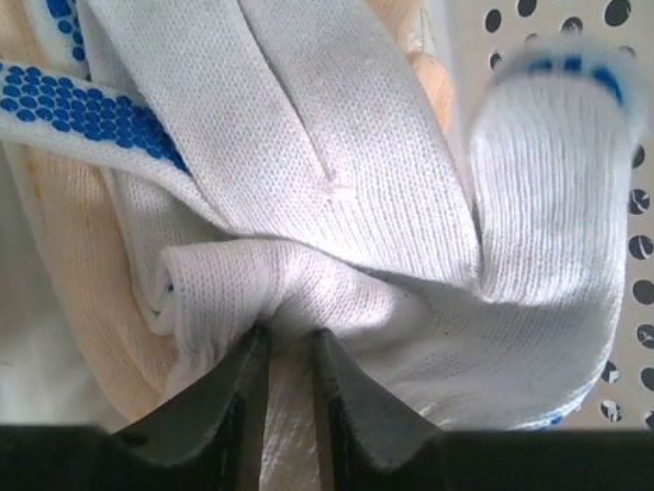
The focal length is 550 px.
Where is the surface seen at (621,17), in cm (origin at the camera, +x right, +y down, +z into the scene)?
(9.0, -7.0, 17.7)

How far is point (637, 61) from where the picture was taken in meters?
0.175

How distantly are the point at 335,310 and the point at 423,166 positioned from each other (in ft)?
0.132

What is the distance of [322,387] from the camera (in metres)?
0.108

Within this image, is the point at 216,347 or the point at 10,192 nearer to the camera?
the point at 216,347

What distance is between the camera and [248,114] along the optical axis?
0.123 metres

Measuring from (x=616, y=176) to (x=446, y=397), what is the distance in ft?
0.214

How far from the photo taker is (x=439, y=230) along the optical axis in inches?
5.23

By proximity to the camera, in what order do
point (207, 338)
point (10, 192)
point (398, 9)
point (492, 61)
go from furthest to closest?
point (492, 61) > point (398, 9) > point (10, 192) > point (207, 338)

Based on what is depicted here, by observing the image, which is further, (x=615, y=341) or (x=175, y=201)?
(x=615, y=341)

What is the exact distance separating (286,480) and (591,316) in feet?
0.274

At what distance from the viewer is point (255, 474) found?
0.389 ft

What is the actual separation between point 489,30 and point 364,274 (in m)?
0.130

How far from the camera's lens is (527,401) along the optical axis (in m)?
0.132

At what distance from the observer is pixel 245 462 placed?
3.83 inches

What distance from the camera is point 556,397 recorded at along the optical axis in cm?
13.0

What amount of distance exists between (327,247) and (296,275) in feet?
0.034

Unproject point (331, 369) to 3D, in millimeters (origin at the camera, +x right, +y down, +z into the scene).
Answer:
(1, 25, 109)

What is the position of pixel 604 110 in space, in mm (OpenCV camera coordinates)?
(61, -30, 126)

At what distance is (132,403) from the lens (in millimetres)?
135

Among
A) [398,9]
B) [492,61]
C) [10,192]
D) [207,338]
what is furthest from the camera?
[492,61]

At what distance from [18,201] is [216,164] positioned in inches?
2.81

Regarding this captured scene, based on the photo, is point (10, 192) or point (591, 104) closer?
point (591, 104)
